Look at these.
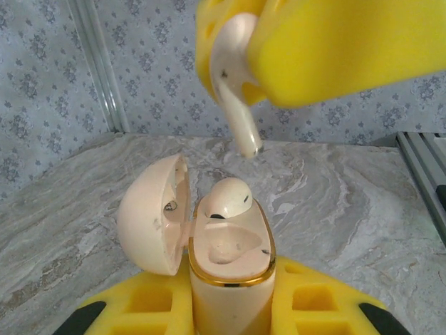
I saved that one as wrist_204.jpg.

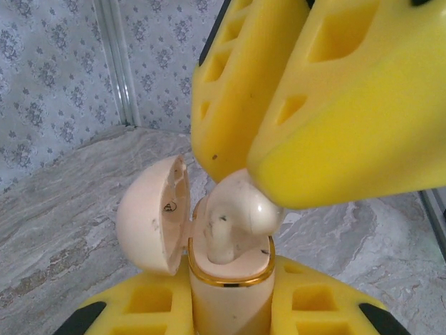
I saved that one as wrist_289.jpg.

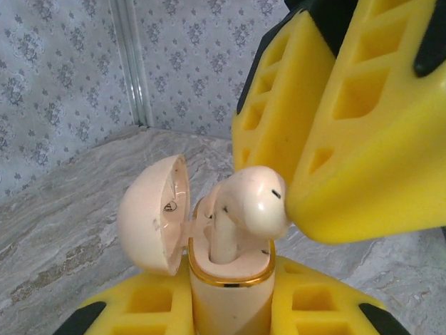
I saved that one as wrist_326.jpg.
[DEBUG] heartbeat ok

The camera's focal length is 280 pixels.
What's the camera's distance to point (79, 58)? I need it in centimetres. 62.9 cm
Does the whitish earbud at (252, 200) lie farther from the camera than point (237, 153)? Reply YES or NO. NO
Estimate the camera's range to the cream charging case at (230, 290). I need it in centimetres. 6.1 cm
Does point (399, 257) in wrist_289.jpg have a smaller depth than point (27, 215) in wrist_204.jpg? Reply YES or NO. YES
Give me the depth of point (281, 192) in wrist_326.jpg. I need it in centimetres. 5.9 cm
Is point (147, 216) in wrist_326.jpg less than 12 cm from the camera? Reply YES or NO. YES
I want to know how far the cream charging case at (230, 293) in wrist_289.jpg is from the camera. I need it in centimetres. 6.2 cm
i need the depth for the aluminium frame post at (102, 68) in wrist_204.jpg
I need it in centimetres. 73.5 cm
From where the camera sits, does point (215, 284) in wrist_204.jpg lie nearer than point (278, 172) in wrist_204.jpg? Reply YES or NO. YES
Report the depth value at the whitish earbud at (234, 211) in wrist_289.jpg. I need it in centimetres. 5.7 cm
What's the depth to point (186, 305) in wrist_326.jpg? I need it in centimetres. 6.3 cm
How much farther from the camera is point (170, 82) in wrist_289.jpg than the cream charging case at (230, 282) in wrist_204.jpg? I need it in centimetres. 67.8 cm
